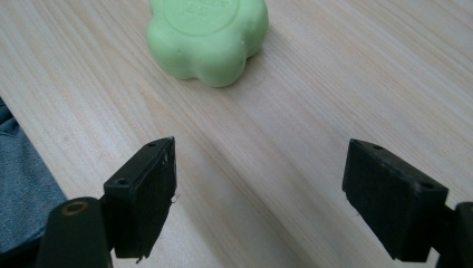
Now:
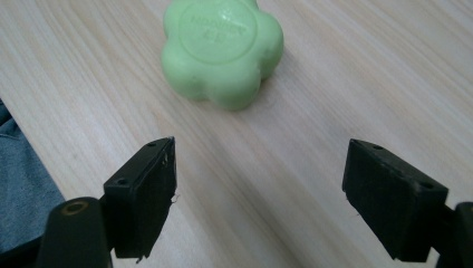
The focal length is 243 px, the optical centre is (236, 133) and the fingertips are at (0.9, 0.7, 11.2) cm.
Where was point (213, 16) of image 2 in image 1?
out of view
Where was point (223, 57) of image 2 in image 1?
[207, 28]
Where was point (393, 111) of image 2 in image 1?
[383, 83]
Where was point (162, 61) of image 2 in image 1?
[148, 39]
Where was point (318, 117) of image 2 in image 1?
[307, 92]
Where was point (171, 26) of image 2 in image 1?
[155, 3]
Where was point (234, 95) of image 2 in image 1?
[220, 67]
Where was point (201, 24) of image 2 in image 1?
out of view
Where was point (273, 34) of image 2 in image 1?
[256, 5]
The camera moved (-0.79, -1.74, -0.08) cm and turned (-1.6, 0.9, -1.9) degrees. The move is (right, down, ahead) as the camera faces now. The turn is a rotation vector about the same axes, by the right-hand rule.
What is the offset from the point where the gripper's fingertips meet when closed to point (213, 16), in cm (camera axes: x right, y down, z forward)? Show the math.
In image 1: out of view, so can't triangulate
Estimated depth ~ 11.9 cm
Right of the camera = (x - centre x) * depth / focal length = (213 - 236) * 11.9 / 243 = -1.1 cm
Down from the camera = (y - centre y) * depth / focal length = (16 - 133) * 11.9 / 243 = -5.7 cm
From the fingertips = (right, down, depth) - fingertips = (-1.1, -5.7, 11.9) - (0.9, 0.7, 11.2) = (-2.0, -6.4, 0.7) cm
If I closed now, would that point be between the fingertips? no
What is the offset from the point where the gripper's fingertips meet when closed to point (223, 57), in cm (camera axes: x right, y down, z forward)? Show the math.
In image 1: (207, 28)
Lens distortion: small
Without the rotation = (207, 28) rotated by (1.6, -0.9, 1.9) degrees = (206, 19)
Disparity in y = 19 - 57 = -38 px
Pixels from centre = 19 - 133 = -114 px
Depth = (focal length * move down - pixels from centre * move ahead) / disparity = (243 * (-1.74) - (-114) * (-0.08)) / (-38) = (-422.82 - 9.12) / (-38) = -431.94 / (-38) = 11.4 cm
Right of the camera = (x - centre x) * depth / focal length = (223 - 236) * 11.4 / 243 = -0.6 cm
Down from the camera = (y - centre y) * depth / focal length = (57 - 133) * 11.4 / 243 = -3.6 cm
From the fingertips = (right, down, depth) - fingertips = (-0.6, -3.6, 11.4) - (0.9, 0.7, 11.2) = (-1.5, -4.3, 0.2) cm
If I closed now, would that point be between the fingertips? no
